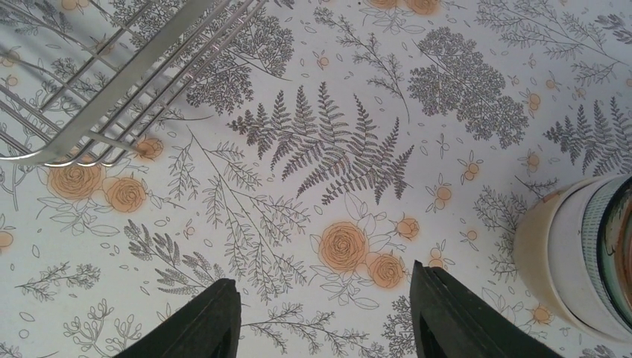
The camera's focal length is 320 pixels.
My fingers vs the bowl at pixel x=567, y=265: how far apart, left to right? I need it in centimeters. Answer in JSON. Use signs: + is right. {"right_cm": 15.3}
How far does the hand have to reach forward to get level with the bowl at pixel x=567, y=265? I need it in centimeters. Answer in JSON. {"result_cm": 9.0}
